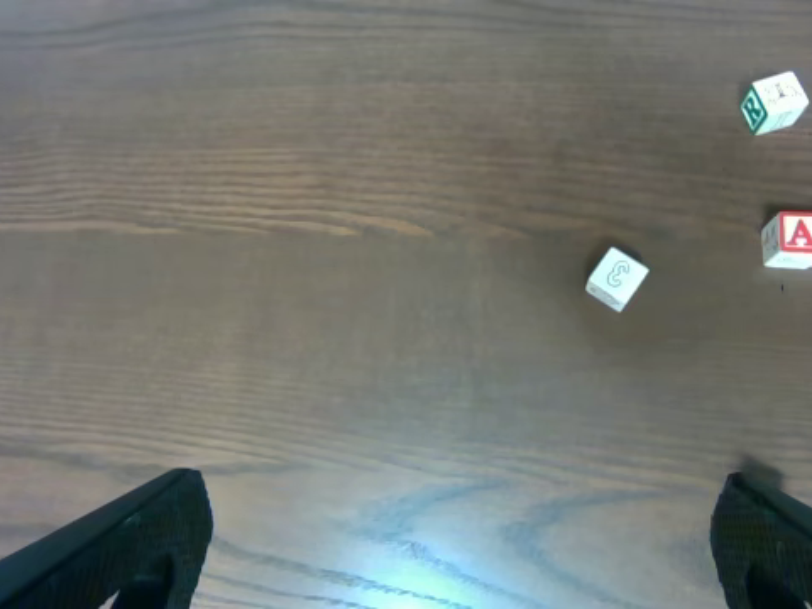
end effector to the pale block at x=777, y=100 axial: 13.7 inches.
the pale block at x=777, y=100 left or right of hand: Right.
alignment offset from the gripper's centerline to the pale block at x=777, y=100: Right 9.2 inches, up 1.2 inches.
